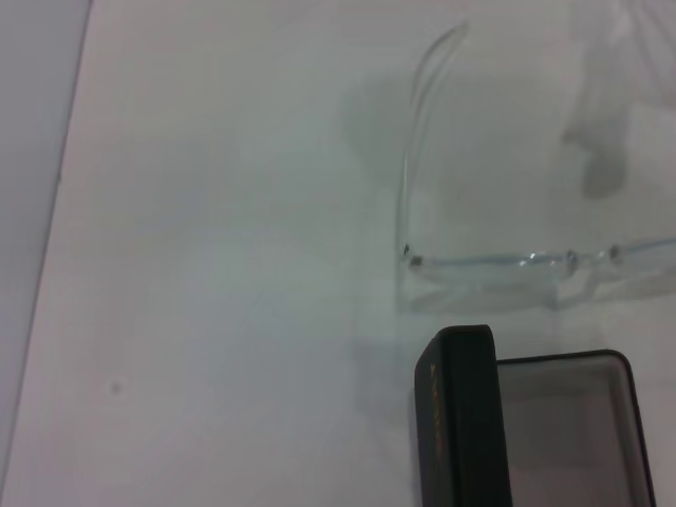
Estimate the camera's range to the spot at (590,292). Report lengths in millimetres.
277 mm
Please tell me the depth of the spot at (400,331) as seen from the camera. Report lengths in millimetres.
303 mm
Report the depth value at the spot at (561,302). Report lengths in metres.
0.280 m
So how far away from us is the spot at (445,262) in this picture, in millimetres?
305 mm
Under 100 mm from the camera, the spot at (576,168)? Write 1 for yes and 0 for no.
0
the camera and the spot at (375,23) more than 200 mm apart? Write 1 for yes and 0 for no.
1
